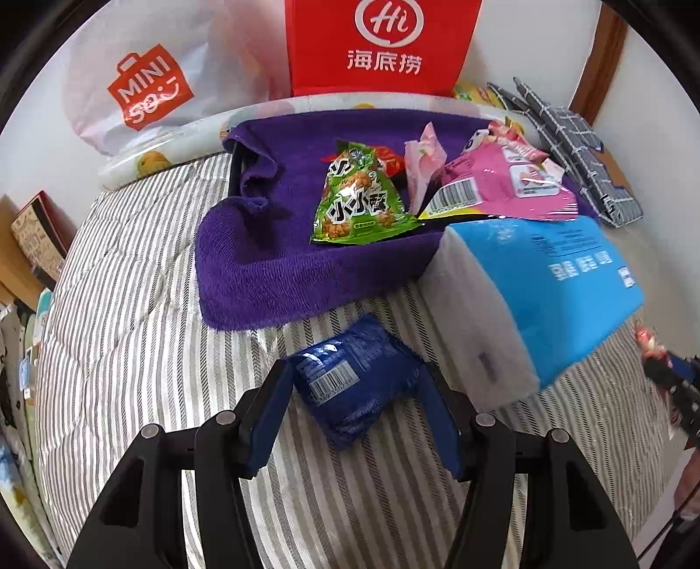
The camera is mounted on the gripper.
How far are the spot at (331, 441) and the spot at (367, 70) from each other? (in m) Return JSON.
Answer: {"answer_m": 0.38}
How far are the spot at (391, 315) and the spot at (353, 301) from each other? (in m) Return JSON.
Answer: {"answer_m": 0.02}
How far are the spot at (230, 456) and the spot at (404, 344) from each other? (in m) Return JSON.
Answer: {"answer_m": 0.10}
